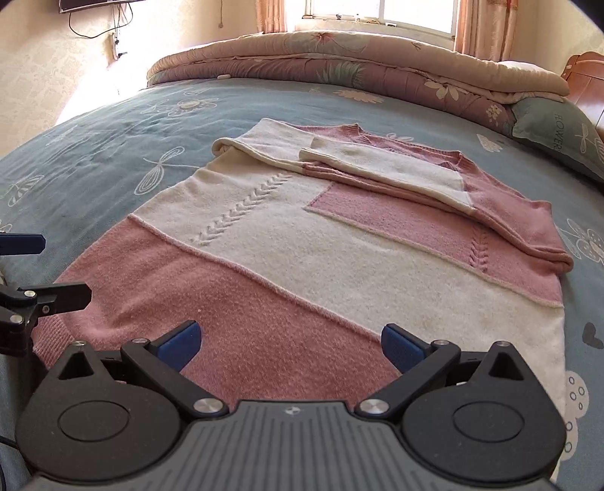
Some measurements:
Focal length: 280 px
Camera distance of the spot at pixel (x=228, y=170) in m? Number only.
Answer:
0.327
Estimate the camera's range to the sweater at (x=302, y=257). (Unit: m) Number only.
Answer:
0.221
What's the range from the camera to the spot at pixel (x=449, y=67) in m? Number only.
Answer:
0.631
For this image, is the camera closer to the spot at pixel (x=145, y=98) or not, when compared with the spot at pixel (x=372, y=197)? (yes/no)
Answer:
No
